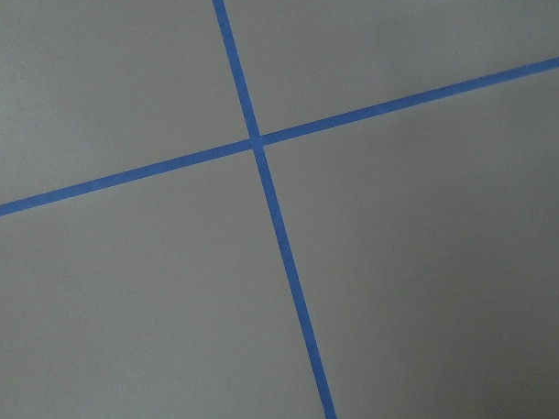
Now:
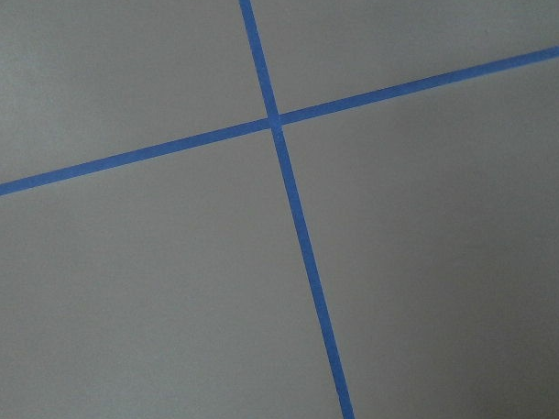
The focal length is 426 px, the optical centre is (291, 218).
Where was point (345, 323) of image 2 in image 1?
[327, 335]
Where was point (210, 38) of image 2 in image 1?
[192, 63]
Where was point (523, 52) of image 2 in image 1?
[495, 71]
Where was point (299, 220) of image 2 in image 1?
[281, 237]
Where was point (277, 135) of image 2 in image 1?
[258, 155]
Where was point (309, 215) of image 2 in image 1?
[291, 232]
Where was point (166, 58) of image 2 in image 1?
[150, 83]
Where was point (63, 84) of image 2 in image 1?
[52, 110]
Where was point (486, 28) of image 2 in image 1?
[458, 49]
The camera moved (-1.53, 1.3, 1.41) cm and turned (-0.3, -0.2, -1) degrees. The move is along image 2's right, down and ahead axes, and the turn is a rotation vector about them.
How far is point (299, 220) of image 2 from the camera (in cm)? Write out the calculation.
Same point in image 1: (281, 237)
Lens distortion: small
With the camera's turn undone = (281, 237) rotated by (0.3, 0.2, 1) degrees = (282, 235)
Disparity in x = 282 - 299 = -17 px
Pixels from centre = 282 - 291 = -9 px
Depth = (focal length * move right - pixels from centre * move ahead) / disparity = (426 * (-1.53) - (-9) * 1.41) / (-17) = (-651.78 - (-12.69)) / (-17) = -639.09 / (-17) = 37.6 cm
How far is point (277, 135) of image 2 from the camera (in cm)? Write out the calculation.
Same point in image 1: (258, 155)
Lens distortion: small
With the camera's turn undone = (258, 155) rotated by (0.3, 0.2, 1) degrees = (261, 152)
Disparity in y = 152 - 135 = 17 px
Pixels from centre = 152 - 218 = -66 px
Depth = (focal length * move down - pixels from centre * move ahead) / disparity = (426 * 1.3 - (-66) * 1.41) / 17 = (553.8 - (-93.06)) / 17 = 646.86 / 17 = 38.1 cm
